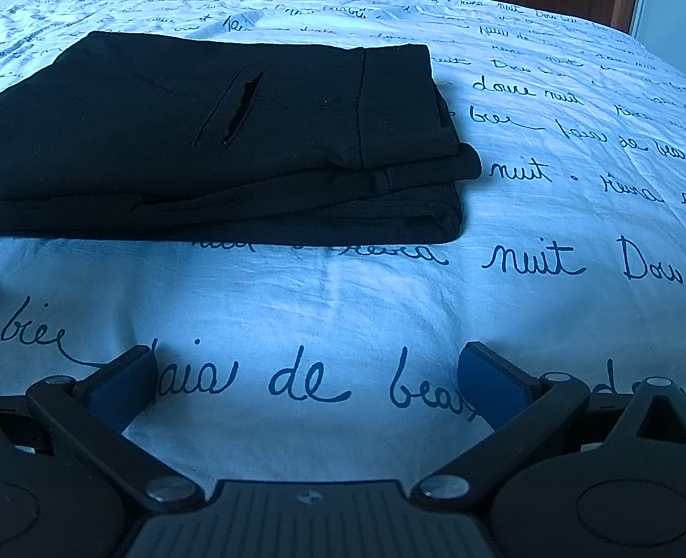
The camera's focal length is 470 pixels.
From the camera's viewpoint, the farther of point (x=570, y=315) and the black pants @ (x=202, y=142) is the black pants @ (x=202, y=142).
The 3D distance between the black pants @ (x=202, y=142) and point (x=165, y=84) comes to 7.7 cm.
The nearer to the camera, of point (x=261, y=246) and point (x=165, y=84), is point (x=261, y=246).
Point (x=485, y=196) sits 20.9 cm from the camera.
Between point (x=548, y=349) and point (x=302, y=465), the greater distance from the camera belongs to point (x=548, y=349).
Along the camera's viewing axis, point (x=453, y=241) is 18.6 cm out.
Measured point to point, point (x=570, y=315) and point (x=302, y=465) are 11.0 cm apart.
